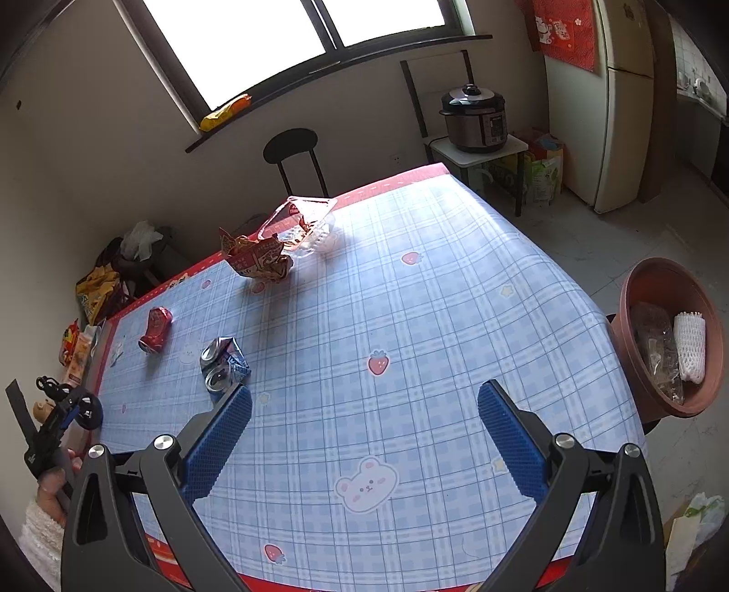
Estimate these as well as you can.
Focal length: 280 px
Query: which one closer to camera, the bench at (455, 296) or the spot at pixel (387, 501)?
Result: The spot at pixel (387, 501).
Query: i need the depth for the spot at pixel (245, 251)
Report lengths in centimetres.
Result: 35.1 cm.
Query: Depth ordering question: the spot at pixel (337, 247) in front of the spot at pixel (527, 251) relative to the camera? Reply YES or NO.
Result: NO.
